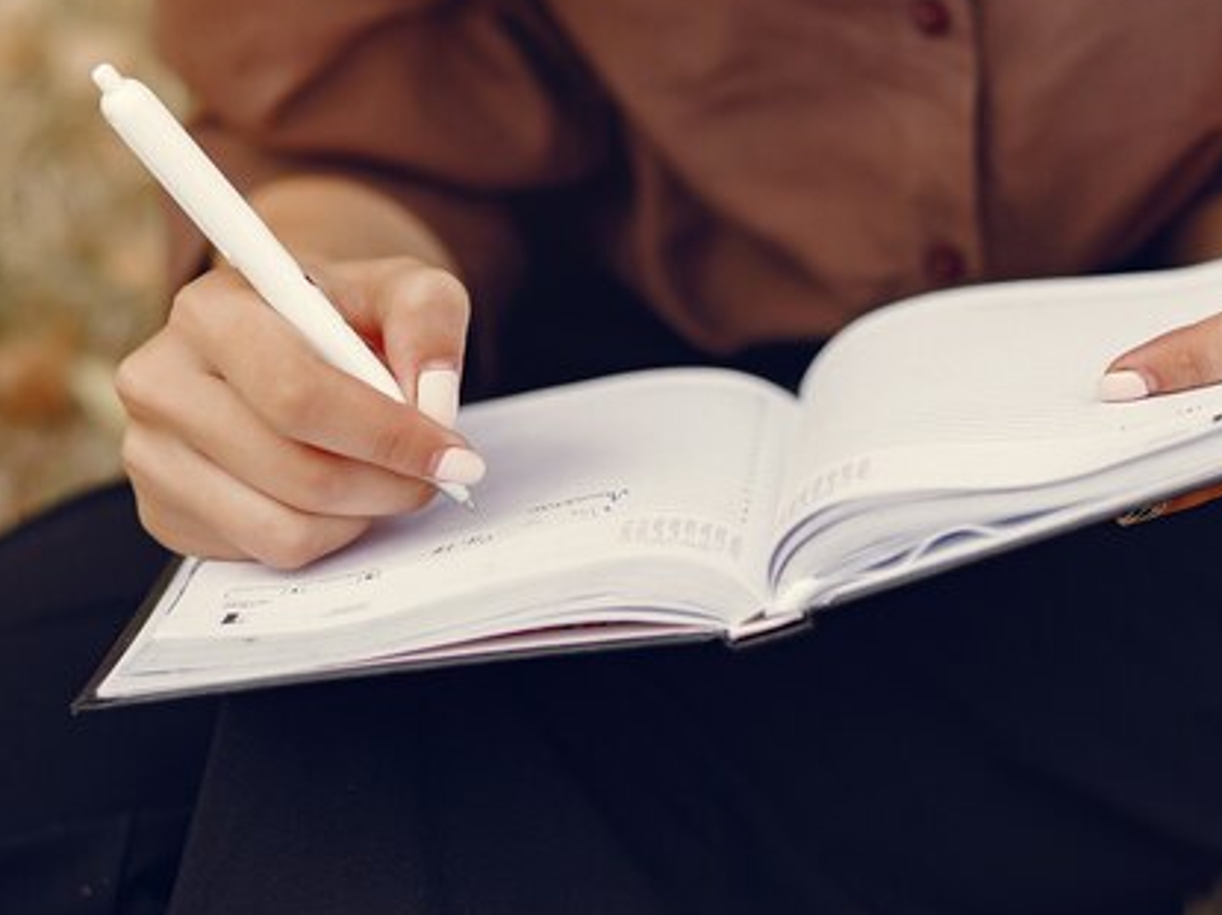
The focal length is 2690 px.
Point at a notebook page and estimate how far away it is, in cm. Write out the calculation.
Pixel: (543, 507)
Edge pixels: (154, 631), (790, 425)
Size in pixels = sqrt((790 - 154)^2 + (631 - 425)^2) = 669 px
Physical size ≈ 14.8 cm
Distance from the camera = focal length * physical size / size in pixels = 2690 * 14.8 / 669 = 59.5 cm
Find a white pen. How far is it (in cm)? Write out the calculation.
Pixel: (239, 230)
Edge pixels: (98, 66), (469, 507)
Size in pixels = sqrt((469 - 98)^2 + (507 - 66)^2) = 576 px
Physical size ≈ 12.2 cm
Distance from the camera = focal length * physical size / size in pixels = 2690 * 12.2 / 576 = 57.0 cm
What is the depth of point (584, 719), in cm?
65.0
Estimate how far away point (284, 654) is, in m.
0.557
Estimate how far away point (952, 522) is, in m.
0.546
